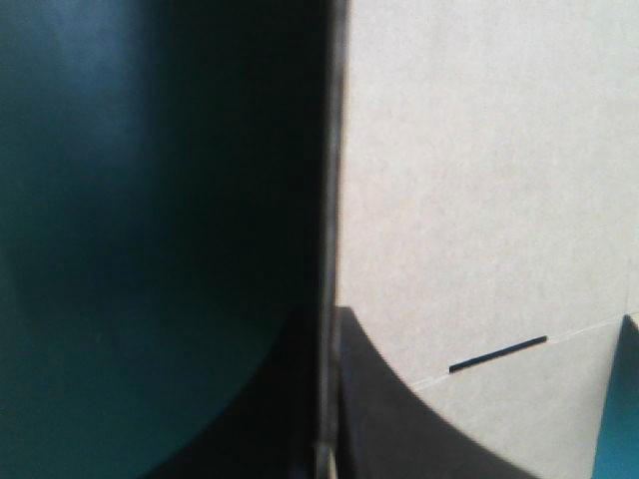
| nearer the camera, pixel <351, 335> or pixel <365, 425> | Pixel <365, 425> |
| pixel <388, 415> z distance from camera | 7 centimeters |
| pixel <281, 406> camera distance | 8 centimeters |
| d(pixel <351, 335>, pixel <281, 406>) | 3 centimeters |
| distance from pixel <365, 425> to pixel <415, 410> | 1 centimeter |
